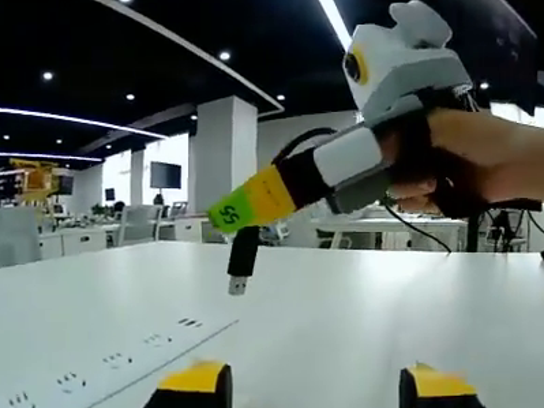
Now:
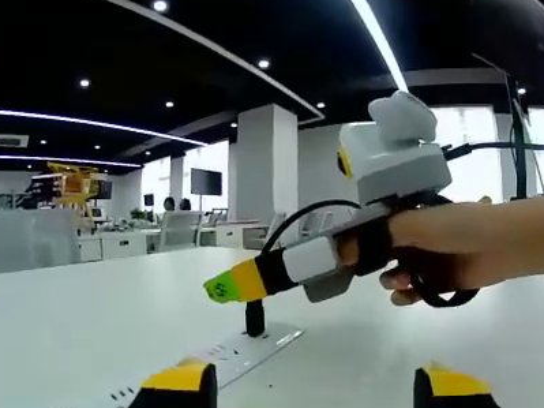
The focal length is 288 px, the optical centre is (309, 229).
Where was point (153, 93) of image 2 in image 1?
[115, 86]
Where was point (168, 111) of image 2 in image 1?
[129, 103]
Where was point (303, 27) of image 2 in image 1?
[266, 20]
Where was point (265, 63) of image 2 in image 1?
[226, 55]
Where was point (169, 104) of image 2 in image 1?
[130, 96]
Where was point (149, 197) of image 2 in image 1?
[110, 191]
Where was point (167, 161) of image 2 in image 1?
[127, 155]
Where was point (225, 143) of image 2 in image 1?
[185, 136]
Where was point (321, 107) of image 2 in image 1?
[280, 99]
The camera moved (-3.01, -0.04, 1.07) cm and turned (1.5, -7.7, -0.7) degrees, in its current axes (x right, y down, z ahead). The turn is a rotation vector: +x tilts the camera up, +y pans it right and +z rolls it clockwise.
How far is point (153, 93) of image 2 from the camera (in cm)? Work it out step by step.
In image 1: (115, 86)
Lens distortion: too large to triangulate
Estimated depth ≈ 357.5 cm
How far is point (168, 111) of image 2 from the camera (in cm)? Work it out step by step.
In image 1: (129, 103)
Lens distortion: too large to triangulate
Estimated depth ≈ 427.3 cm
